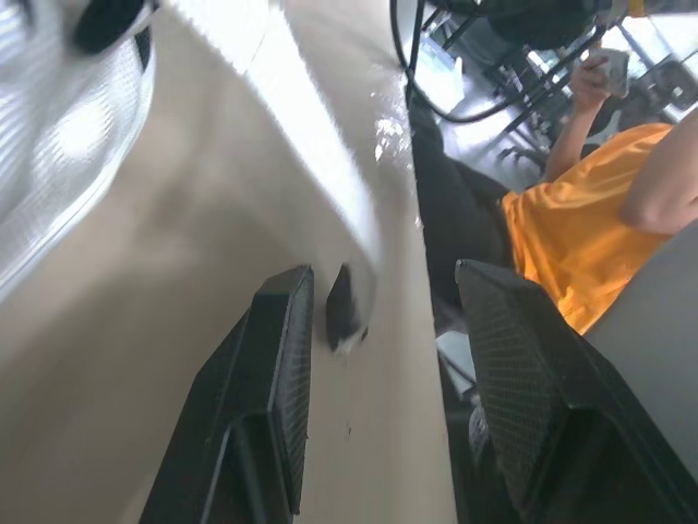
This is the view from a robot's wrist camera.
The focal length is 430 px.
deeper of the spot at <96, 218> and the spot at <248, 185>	the spot at <248, 185>
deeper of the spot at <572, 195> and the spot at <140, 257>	the spot at <572, 195>
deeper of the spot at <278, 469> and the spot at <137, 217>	the spot at <137, 217>
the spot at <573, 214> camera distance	36 inches
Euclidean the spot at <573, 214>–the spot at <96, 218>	38 inches
